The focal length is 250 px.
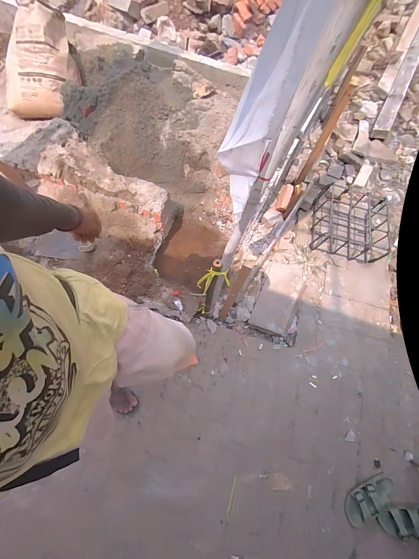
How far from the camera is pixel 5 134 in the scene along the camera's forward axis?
4.412 ft

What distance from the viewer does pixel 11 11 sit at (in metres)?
1.511

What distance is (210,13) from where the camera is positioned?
72.07 inches

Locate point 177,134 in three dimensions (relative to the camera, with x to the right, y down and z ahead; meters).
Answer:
(-0.192, -0.866, 1.484)

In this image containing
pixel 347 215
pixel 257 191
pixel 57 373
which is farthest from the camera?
pixel 347 215

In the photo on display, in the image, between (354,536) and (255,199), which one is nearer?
(255,199)

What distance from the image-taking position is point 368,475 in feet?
3.481

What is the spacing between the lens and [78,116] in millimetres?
1383

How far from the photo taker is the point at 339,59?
25.4cm

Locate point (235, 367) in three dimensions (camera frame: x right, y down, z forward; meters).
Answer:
(0.132, 0.443, 1.254)

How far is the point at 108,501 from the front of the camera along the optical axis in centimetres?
102.2

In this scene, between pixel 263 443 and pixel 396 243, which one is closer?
pixel 263 443

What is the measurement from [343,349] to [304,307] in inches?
11.02

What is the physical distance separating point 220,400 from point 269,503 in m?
0.435

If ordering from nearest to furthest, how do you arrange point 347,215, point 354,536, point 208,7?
point 354,536 < point 347,215 < point 208,7

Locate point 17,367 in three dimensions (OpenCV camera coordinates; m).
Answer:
(-0.155, 0.071, 0.200)

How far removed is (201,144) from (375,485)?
184.9 cm

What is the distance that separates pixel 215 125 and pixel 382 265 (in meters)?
1.270

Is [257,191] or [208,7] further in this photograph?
[208,7]

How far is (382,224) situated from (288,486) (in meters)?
1.429

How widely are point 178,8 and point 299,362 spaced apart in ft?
8.324

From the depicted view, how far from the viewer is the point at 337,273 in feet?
4.732

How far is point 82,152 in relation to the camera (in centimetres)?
131.5
